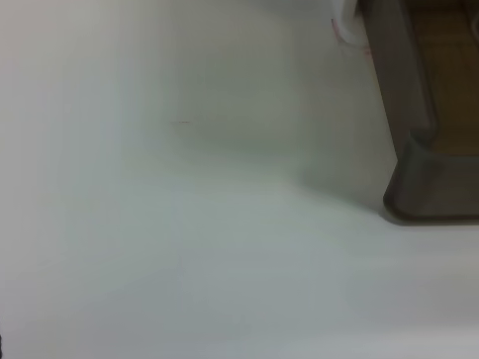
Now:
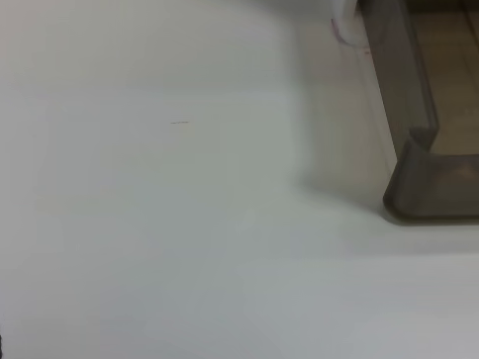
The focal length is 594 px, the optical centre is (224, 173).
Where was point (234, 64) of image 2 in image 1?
[151, 214]
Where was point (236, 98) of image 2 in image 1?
[158, 251]
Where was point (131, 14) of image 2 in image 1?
[40, 181]
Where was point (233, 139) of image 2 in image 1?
[161, 298]
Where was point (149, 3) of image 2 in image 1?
[58, 165]
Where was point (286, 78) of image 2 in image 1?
[205, 218]
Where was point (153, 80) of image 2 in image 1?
[73, 250]
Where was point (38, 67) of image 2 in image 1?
out of view
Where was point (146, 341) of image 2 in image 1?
out of view
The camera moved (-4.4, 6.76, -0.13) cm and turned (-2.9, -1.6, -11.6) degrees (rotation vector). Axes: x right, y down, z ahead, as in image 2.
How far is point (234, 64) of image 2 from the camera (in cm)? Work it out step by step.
Same point in image 1: (151, 214)
Lens distortion: small
With the camera's turn undone = (151, 214) rotated by (2.9, 1.6, 11.6) degrees = (164, 170)
Disparity in y = 170 - 64 = 106 px
Pixels from centre = 170 - 173 = -3 px
Depth = (focal length * move down - pixels from centre * move ahead) / disparity = (594 * 6.76 - (-3) * (-0.13)) / 106 = (4015.44 - 0.39) / 106 = 4015.05 / 106 = 37.9 cm
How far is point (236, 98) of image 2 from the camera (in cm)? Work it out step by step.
Same point in image 1: (158, 251)
Lens distortion: small
With the camera's turn undone = (158, 251) rotated by (2.9, 1.6, 11.6) degrees = (164, 208)
Disparity in y = 208 - 98 = 110 px
Pixels from centre = 208 - 173 = 35 px
Depth = (focal length * move down - pixels from centre * move ahead) / disparity = (594 * 6.76 - 35 * (-0.13)) / 110 = (4015.44 - (-4.55)) / 110 = 4019.99 / 110 = 36.5 cm
